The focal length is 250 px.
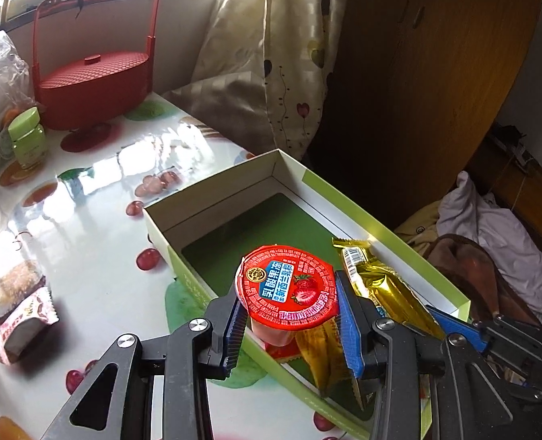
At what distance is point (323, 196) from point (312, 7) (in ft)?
1.724

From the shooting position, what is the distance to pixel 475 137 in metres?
0.570

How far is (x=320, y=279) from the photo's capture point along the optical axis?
108 mm

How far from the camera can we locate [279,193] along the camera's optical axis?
0.821ft

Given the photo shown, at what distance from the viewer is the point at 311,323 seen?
91 mm

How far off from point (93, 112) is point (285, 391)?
407mm

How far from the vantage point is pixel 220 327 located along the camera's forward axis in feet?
0.261

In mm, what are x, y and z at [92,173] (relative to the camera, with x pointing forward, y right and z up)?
(219, -199, 50)

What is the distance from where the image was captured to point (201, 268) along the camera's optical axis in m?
0.180

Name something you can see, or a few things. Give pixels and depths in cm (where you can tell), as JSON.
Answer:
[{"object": "red lidded basket", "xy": [93, 77]}, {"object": "green jar", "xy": [29, 138]}, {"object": "open green box", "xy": [210, 198], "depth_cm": 21.3}, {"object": "wrapped cake", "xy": [17, 307]}, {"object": "strawberry jelly cup", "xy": [289, 286], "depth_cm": 10.3}, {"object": "fruit-print table", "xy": [89, 194], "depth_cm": 20.1}]

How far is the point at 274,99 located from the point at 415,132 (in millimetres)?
504

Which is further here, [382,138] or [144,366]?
[382,138]

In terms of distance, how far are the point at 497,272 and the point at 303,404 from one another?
2.928 feet

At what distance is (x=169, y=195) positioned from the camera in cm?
17.3

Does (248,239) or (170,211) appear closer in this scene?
(170,211)

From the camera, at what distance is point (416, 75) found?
59.1 centimetres

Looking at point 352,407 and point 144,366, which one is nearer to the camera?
point 144,366

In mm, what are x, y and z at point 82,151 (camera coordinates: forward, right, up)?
(239, -242, 84)
